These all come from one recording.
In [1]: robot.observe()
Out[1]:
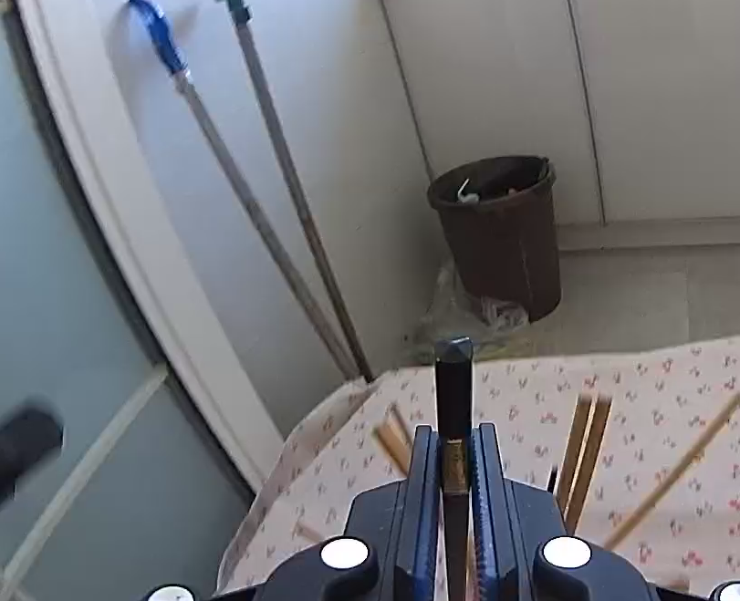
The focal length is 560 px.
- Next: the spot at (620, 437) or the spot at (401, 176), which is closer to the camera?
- The spot at (620, 437)
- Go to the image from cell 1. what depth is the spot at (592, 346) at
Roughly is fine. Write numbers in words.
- One thousand sixteen millimetres
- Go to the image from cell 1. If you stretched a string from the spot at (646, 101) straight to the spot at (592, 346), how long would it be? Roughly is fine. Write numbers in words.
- Five hundred twenty-four millimetres
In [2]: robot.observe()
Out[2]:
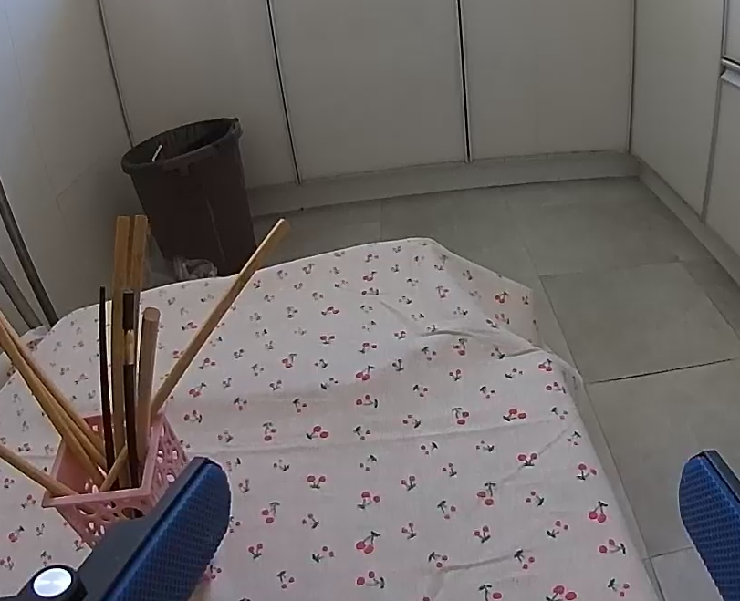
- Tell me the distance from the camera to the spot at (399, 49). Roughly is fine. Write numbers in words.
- One thousand one hundred thirty-two millimetres
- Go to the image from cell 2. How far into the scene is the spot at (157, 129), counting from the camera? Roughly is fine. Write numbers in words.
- One thousand two hundred thirty-five millimetres
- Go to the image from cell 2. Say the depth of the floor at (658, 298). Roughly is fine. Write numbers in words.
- Nine hundred two millimetres
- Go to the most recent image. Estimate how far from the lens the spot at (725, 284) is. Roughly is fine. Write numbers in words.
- Nine hundred one millimetres
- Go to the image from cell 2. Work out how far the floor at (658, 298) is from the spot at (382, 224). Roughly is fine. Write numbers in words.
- Six hundred twenty-four millimetres
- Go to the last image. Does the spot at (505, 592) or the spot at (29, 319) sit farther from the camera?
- The spot at (29, 319)
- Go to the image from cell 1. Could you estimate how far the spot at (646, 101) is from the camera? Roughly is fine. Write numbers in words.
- One thousand nine millimetres
